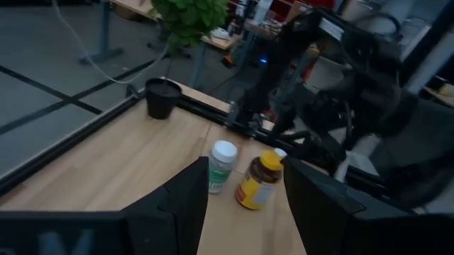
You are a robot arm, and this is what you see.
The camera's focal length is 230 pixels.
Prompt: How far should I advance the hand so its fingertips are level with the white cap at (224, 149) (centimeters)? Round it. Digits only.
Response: 34

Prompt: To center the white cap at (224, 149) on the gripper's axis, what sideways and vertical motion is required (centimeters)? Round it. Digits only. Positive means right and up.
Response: -2, -14

